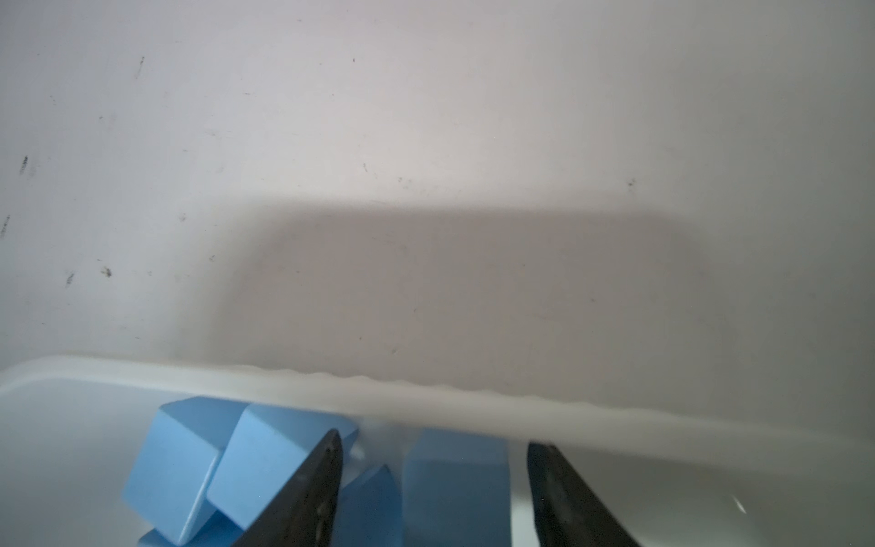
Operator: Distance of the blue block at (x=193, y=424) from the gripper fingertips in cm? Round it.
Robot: It measures 8 centimetres.
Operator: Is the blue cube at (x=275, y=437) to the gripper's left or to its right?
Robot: Left for the blue cube at (x=275, y=437).
